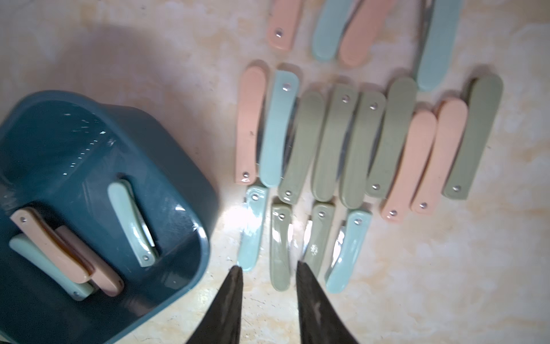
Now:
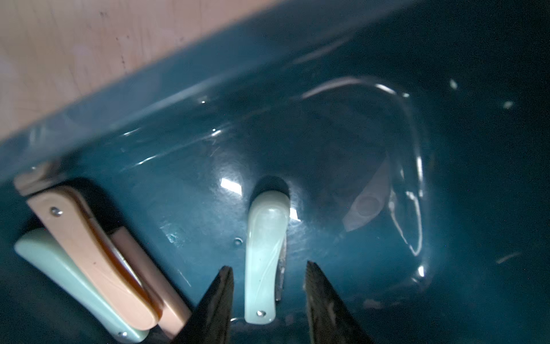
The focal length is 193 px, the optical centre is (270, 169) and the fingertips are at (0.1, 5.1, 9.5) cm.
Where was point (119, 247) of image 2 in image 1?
[60, 235]
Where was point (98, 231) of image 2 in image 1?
[46, 227]
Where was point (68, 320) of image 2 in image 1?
[43, 288]
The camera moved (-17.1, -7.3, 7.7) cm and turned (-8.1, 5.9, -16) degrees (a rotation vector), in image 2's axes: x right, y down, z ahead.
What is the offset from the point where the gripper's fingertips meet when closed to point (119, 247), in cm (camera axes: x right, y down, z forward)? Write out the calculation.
Match in image 1: (60, 235)
Lens distortion: small
Corrected for the turn = (60, 235) rotated by (8.1, -5.9, 16) degrees = (8, 144)
Parallax in x = 8 − 119 = -111 px
Pixels from centre = 8 − 270 = -262 px
Depth = (focal length × move right − pixels from centre × move ahead) ÷ parallax = (193 × (-17.1) − (-262) × 7.7) ÷ (-111) = (-3300.3 − (-2017.4)) ÷ (-111) = -1282.9 ÷ (-111) = 11.6 cm
Right of the camera ≈ -9.2 cm
Down from the camera ≈ 4.4 cm
From the fingertips = (right, down, depth) − fingertips = (-9.2, 4.4, 11.6) − (0.1, 5.1, 9.5) = (-9.3, -0.7, 2.1) cm
Between the fingers? no
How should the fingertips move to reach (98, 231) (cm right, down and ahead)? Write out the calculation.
Match in image 1: (46, 227)
Lens distortion: small
Corrected for the turn = (46, 227) rotated by (8.1, -5.9, 16) degrees = (-9, 130)
Parallax in x = -9 − 98 = -107 px
Pixels from centre = -9 − 270 = -279 px
Depth = (focal length × move right − pixels from centre × move ahead) ÷ parallax = (193 × (-17.1) − (-279) × 7.7) ÷ (-107) = (-3300.3 − (-2148.3)) ÷ (-107) = -1152 ÷ (-107) = 10.8 cm
Right of the camera ≈ -9.7 cm
Down from the camera ≈ 3.2 cm
From the fingertips = (right, down, depth) − fingertips = (-9.7, 3.2, 10.8) − (0.1, 5.1, 9.5) = (-9.8, -1.9, 1.3) cm
Between the fingers? no
